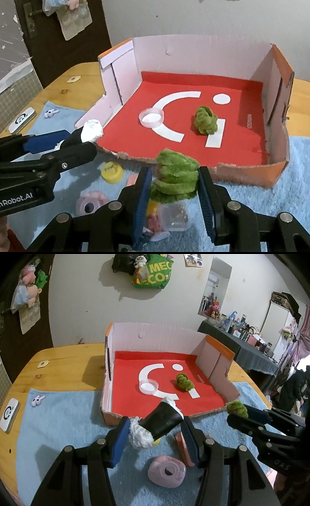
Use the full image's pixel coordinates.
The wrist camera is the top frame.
> Along the viewing direction, how far away is the yellow cap near (112, 172)? Roughly is fine.
22 cm.
> Does the green fuzzy roll near (176, 176) appear closer to the camera than the spot at pixel (224, 167) in this picture? True or false?
True.
> Checking: how far is the spot at pixel (50, 96) from my camera right now? Roughly is fine.
48 cm.
> what depth is the spot at pixel (256, 200) at
Roughly is fine.
16 cm.
